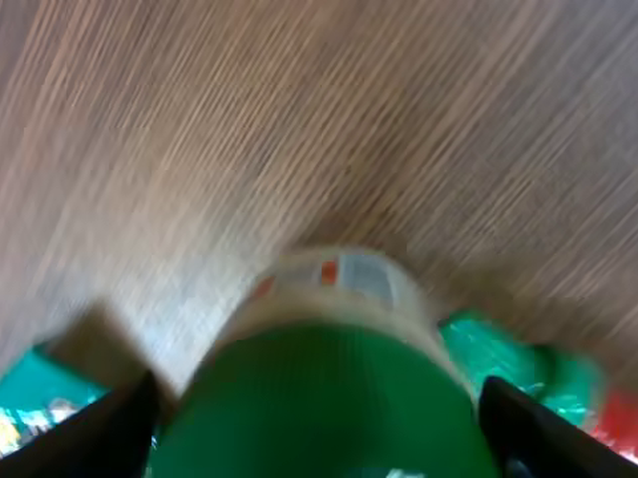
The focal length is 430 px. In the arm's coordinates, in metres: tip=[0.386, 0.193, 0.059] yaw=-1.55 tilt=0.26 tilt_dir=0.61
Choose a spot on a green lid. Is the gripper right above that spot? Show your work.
Green lid: pixel (335, 391)
Where the gripper would land: (346, 290)
Offset right in the image: about 0.007 m (as if seen from straight overhead; perspective puts the point's pixel left of the landing spot)
Offset up in the image: about 0.017 m (as if seen from straight overhead; perspective puts the point's pixel below the landing spot)
Image right, in the arm's axes = (cos(yaw), sin(yaw)) = (cos(-1.55), sin(-1.55)) = (0.021, -1.000)
Image up, in the arm's axes = (-sin(yaw), cos(yaw)) = (1.000, 0.021)
Move = offset right * image right + offset up * image up = 0.007 * (0.021, -1.000) + 0.017 * (1.000, 0.021) = (0.017, -0.007) m
Goal = tip + move = (0.386, 0.193) + (0.017, -0.007) = (0.403, 0.186) m
Length of the move = sqrt(0.017^2 + (-0.007)^2) = 0.018 m
Lined up (within 0.02 m)? 0.018 < 0.02, so yes
